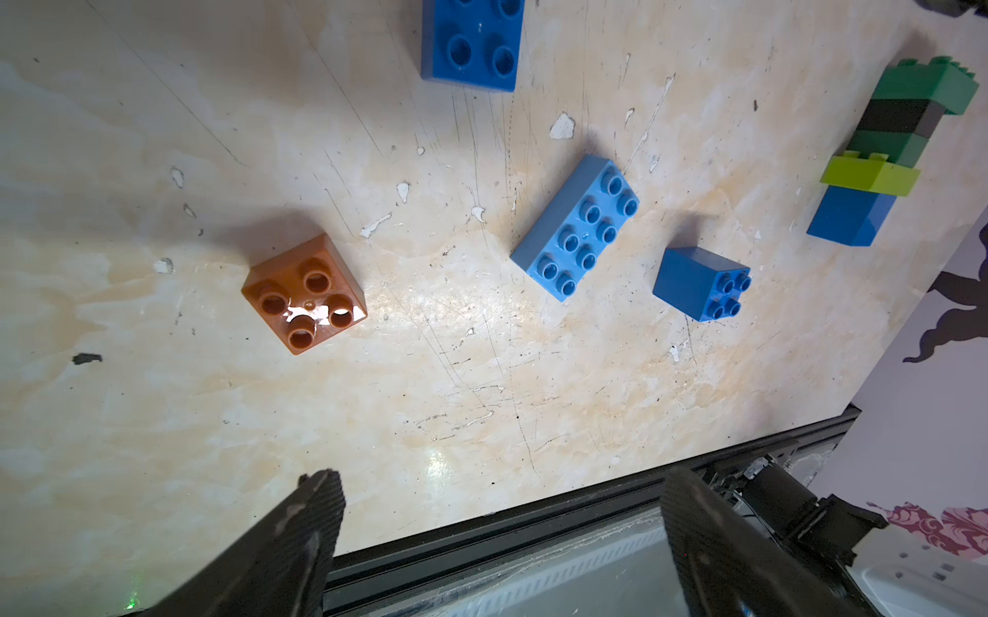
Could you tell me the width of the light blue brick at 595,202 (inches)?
1.4 inches.
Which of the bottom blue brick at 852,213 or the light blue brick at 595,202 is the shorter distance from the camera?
The light blue brick.
